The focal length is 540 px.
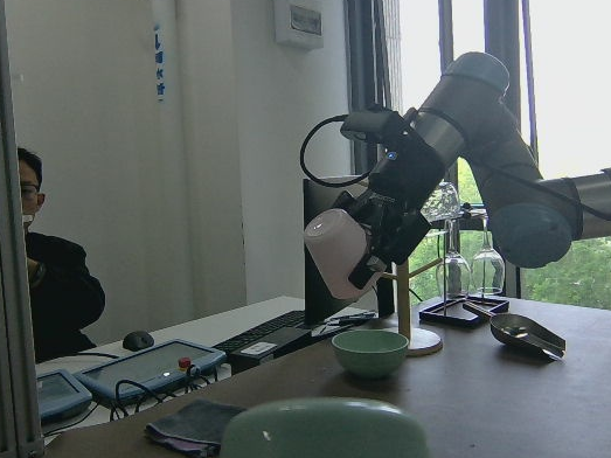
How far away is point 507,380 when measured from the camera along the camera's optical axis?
2.986ft

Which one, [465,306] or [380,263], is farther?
[465,306]

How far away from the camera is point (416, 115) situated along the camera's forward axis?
2.073 ft

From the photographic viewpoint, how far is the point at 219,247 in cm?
269.1

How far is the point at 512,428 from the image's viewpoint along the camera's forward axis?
74.4 cm

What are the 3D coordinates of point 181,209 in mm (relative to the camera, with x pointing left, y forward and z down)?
(636, 2768, -99)

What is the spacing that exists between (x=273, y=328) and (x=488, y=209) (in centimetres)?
93.7

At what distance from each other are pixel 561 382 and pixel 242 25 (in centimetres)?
218.9

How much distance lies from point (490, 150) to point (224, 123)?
81.49 inches

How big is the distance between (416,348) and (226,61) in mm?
1903

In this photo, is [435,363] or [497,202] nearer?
[497,202]

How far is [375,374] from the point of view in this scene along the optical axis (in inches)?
36.30

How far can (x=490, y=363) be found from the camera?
3.258 feet

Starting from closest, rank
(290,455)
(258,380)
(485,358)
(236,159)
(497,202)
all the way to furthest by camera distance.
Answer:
(290,455)
(497,202)
(258,380)
(485,358)
(236,159)

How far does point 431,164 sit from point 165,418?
1.698 ft

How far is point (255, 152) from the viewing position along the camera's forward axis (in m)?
2.656

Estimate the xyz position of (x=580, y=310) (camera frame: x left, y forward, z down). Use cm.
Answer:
(-65.9, 133.1, 19.5)

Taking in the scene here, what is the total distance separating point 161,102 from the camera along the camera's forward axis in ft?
8.882

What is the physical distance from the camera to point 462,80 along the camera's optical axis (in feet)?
2.093

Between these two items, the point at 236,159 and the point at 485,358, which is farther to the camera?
the point at 236,159

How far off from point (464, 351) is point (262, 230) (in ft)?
5.702

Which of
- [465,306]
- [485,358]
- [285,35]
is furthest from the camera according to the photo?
[285,35]

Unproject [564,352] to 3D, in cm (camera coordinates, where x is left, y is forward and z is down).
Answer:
(-48.3, 103.3, 23.0)
